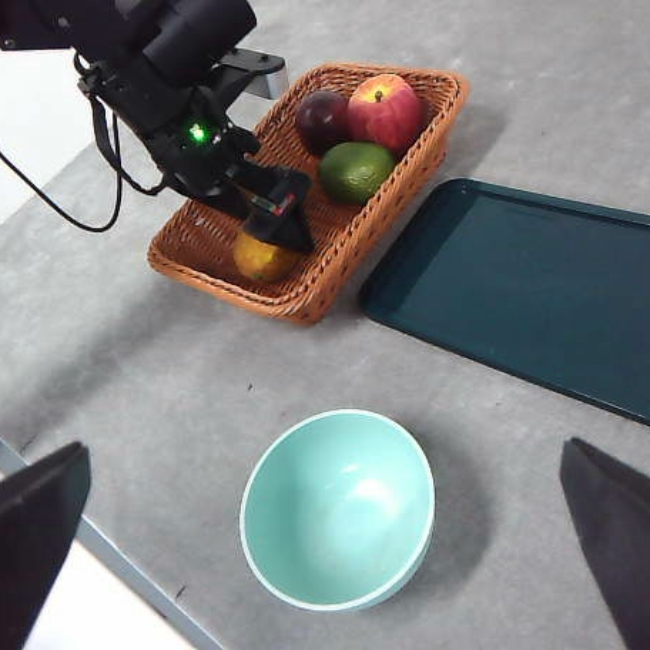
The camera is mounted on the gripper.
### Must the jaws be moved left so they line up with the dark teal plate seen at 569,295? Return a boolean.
False

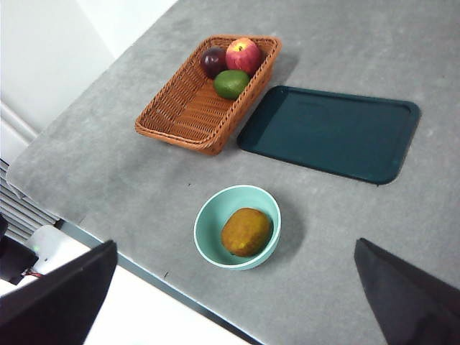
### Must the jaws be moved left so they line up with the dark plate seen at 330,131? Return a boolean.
False

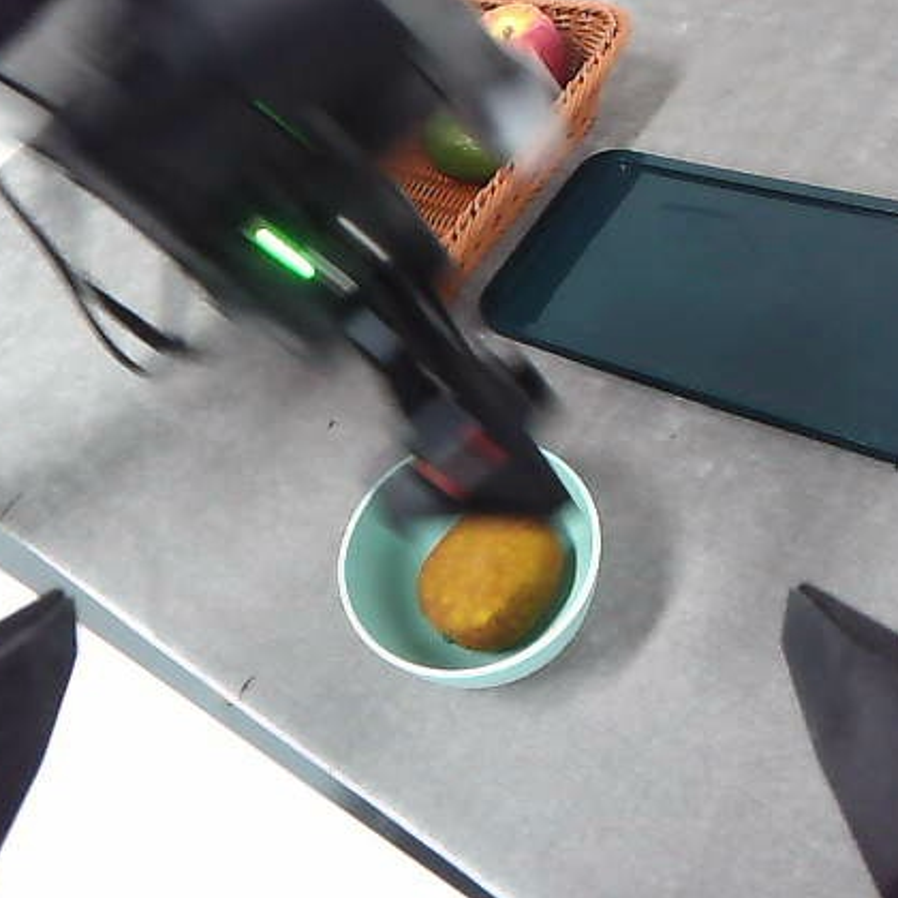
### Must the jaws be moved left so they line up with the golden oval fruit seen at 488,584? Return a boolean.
False

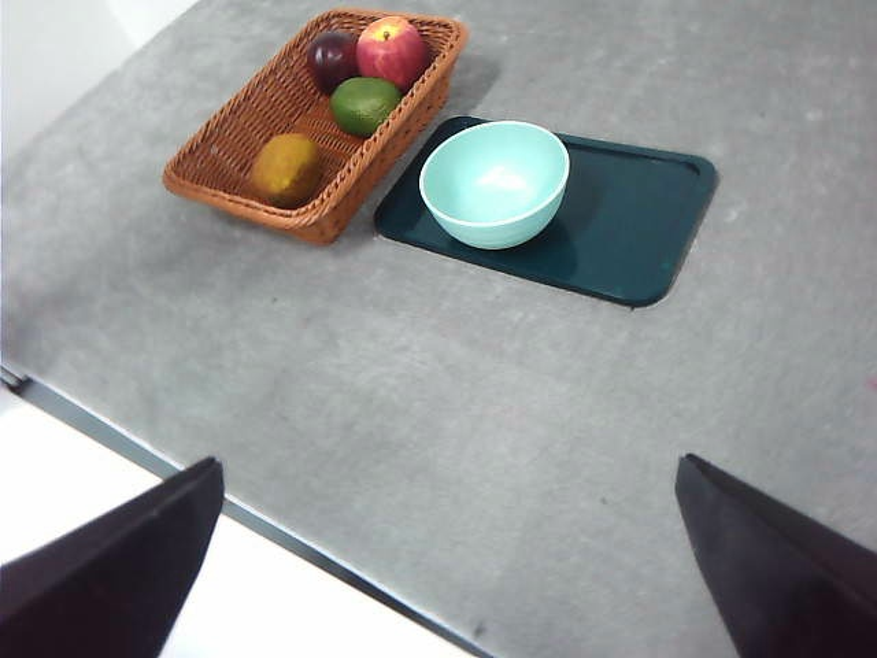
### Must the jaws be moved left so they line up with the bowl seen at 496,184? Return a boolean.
False

